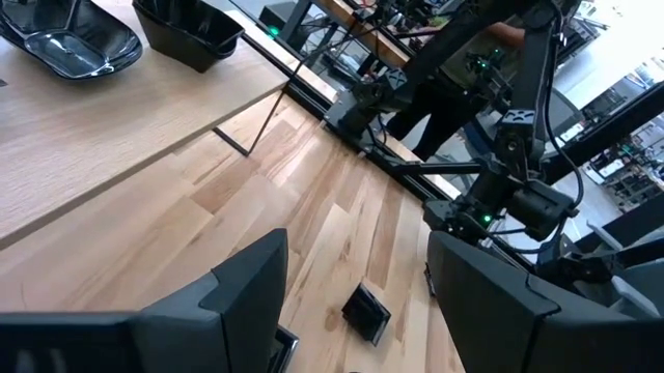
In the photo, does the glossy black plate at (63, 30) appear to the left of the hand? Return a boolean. true
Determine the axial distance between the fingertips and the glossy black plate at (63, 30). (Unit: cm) 18.4
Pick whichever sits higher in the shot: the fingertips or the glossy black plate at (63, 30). the glossy black plate at (63, 30)
